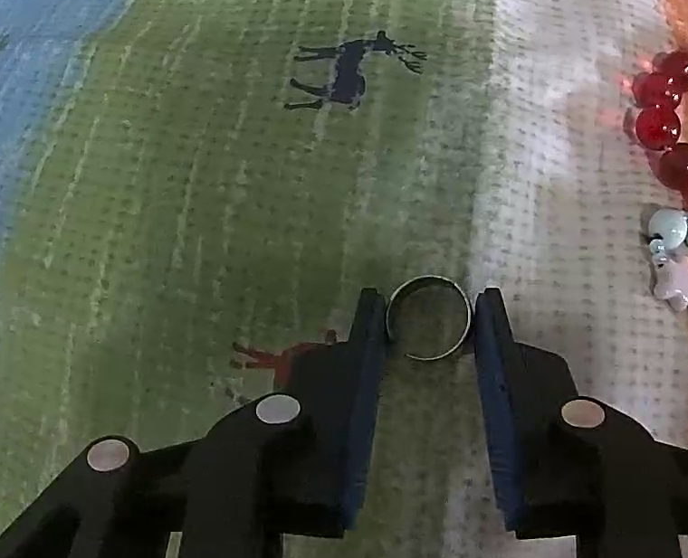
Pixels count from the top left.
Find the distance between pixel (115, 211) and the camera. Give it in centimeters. 13.6 cm.
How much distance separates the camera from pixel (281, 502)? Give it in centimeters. 7.0 cm.
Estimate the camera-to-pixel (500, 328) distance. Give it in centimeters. 10.3 cm.
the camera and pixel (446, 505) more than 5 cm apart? Yes.
